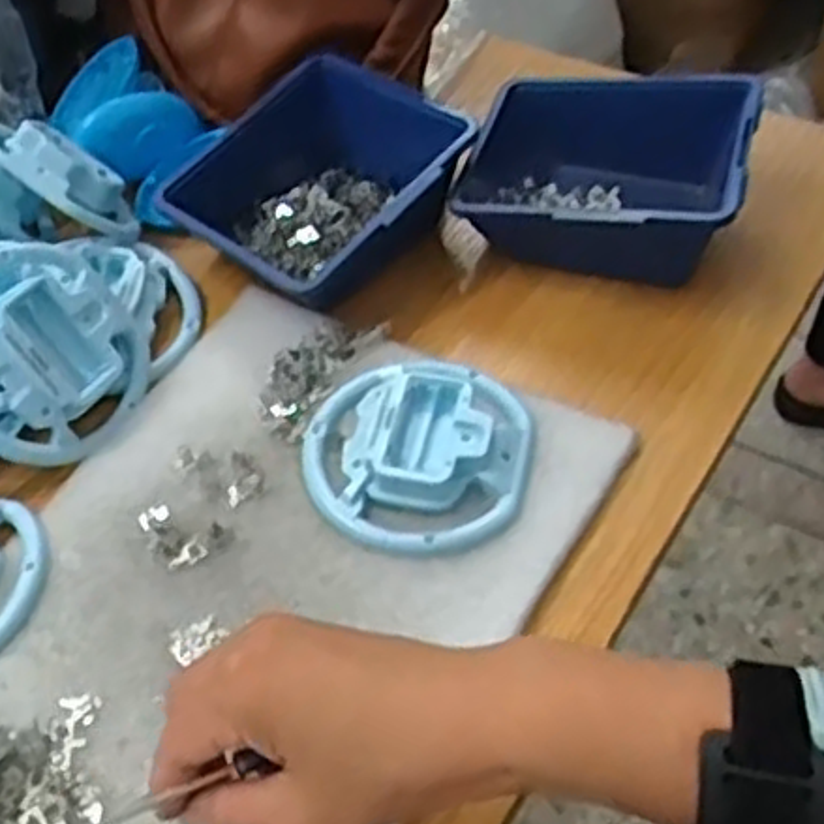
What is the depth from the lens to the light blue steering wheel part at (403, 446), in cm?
50.4
